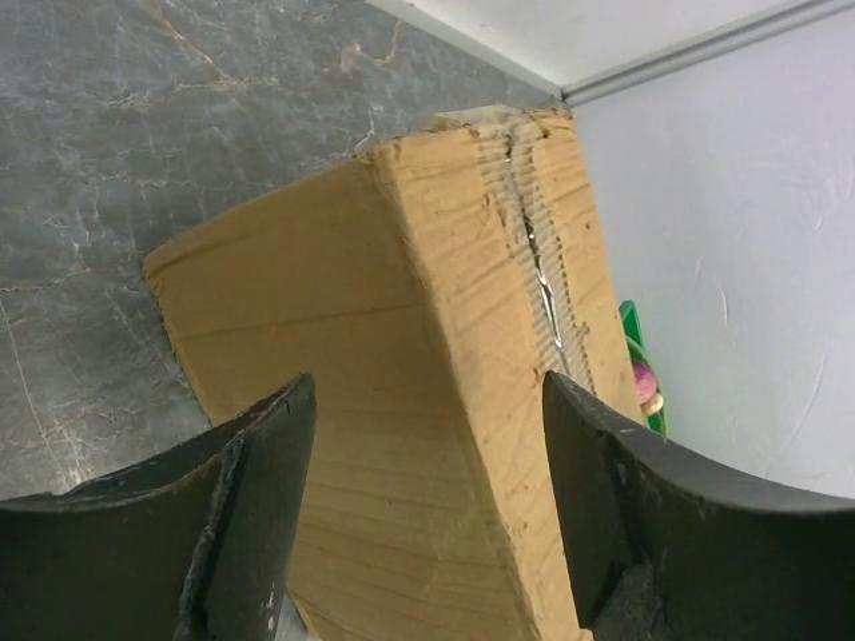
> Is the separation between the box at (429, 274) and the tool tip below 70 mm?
Yep
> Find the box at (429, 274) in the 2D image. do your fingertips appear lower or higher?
Lower
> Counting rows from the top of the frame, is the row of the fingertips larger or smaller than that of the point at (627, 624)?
Smaller
